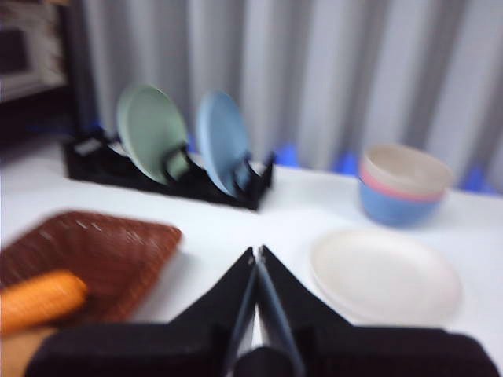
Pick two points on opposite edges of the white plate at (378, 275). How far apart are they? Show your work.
True span ~ 19.0 cm
Edge pixels: (313, 274), (459, 280)
Span in the image = sqrt((459 - 313)**2 + (280 - 274)**2) = 146 px
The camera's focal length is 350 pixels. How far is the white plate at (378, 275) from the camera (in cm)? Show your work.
Distance = focal length * true span / span in the image = 350 * 19.0 / 146 = 45.5 cm
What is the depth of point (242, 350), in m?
0.095
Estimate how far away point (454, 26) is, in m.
0.677
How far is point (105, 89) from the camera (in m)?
0.846
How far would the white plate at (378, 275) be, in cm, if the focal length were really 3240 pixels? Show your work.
Distance = focal length * true span / span in the image = 3240 * 19.0 / 146 = 421.6 cm
